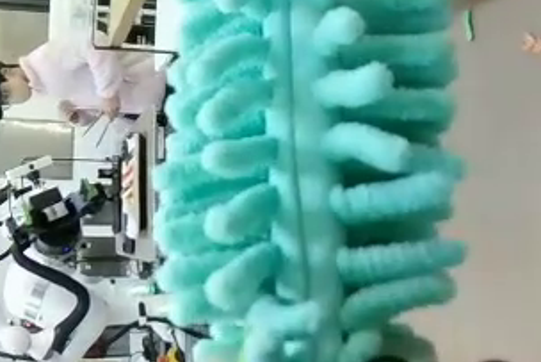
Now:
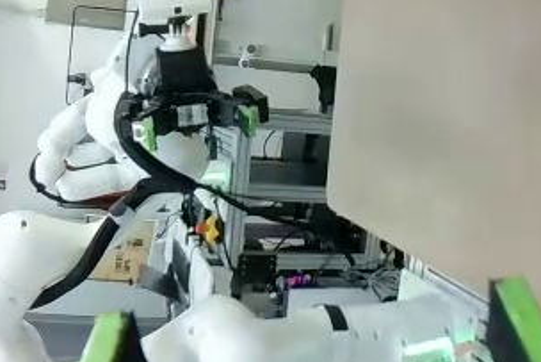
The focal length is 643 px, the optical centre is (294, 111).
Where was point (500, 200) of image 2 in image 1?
hidden
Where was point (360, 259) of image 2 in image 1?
out of view
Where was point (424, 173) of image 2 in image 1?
hidden
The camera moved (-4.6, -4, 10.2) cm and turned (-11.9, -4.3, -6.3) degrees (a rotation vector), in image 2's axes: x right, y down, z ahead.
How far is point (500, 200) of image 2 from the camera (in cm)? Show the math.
In image 1: hidden, so can't triangulate
Depth ≈ 66.1 cm
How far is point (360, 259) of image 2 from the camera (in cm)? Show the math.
In image 1: out of view, so can't triangulate
Depth ≈ 257.0 cm
